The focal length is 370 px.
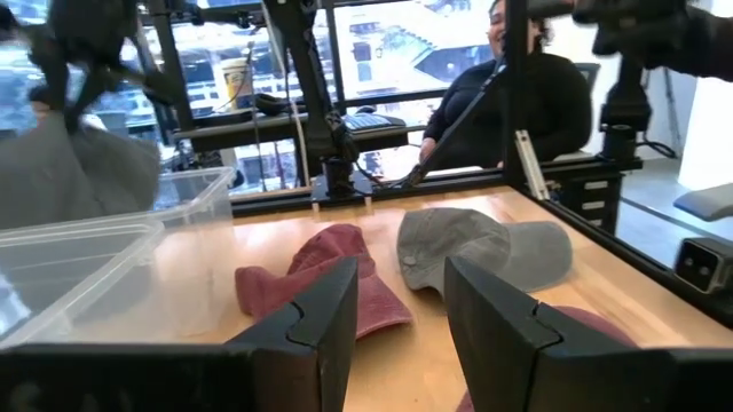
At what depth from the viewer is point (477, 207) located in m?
0.675

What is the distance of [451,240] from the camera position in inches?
18.90

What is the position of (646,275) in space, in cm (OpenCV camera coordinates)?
(31.6, 7.5, 41.9)

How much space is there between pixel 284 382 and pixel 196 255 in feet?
1.258

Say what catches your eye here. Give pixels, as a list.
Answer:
- table (487, 204)

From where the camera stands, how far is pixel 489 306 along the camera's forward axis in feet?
0.247

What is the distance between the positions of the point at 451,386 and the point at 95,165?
1.397ft

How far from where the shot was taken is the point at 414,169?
75.1 cm

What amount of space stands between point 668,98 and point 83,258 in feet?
13.042

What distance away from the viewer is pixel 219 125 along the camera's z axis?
3.776ft

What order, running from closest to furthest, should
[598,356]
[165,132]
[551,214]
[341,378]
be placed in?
[598,356]
[341,378]
[551,214]
[165,132]

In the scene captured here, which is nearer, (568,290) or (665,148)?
(568,290)

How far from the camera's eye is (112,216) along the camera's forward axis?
35.2 cm

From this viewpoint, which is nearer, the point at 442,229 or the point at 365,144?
the point at 442,229

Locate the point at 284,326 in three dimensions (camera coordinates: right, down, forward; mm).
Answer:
(-15, 20, 64)

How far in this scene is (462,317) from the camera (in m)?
0.091

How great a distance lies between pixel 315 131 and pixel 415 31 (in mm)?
2993

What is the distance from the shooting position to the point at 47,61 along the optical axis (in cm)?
35.4
